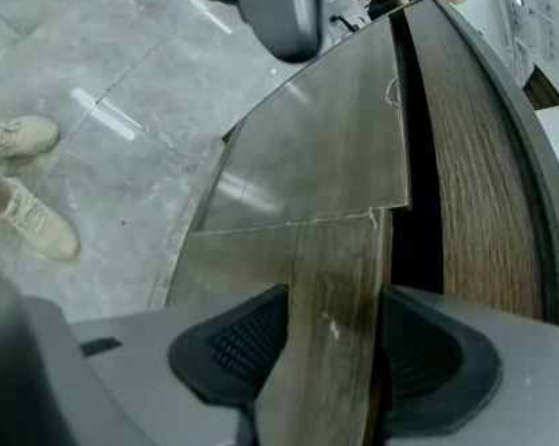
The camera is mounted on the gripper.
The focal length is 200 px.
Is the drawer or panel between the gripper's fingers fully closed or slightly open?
It looks slightly open, with a dark gap along its edge.

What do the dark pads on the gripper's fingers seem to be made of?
Black rubber or plastic

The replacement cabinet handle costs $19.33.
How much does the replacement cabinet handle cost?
The replacement cabinet handle costs $19.33.

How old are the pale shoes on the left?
The photo can't show their age.

Give an estimate of the distance between the wood-grain cabinet door at (325, 294) and the surface at (225, 156). Answer in m. No need to be exact.
The surface at (225, 156) lies at a distance from the wood-grain cabinet door at (325, 294) of about 0.53 meters.

Estimate the camera's range to the wood-grain cabinet door at (325, 294). Answer in m. No need to be exact.
The camera sees the wood-grain cabinet door at (325, 294) at a depth of 0.12 meters.

